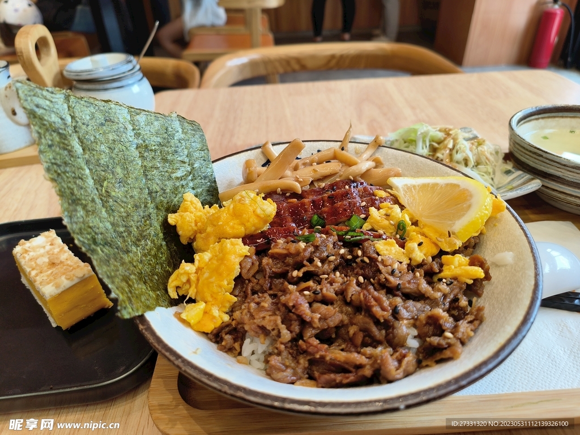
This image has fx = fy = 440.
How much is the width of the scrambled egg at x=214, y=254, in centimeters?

Approx. 4.6 cm

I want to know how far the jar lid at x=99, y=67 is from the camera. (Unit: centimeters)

Approx. 42.5 cm

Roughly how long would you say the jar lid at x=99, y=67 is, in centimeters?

Approx. 6.9 cm

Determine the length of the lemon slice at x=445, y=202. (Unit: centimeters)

Approx. 6.4 cm

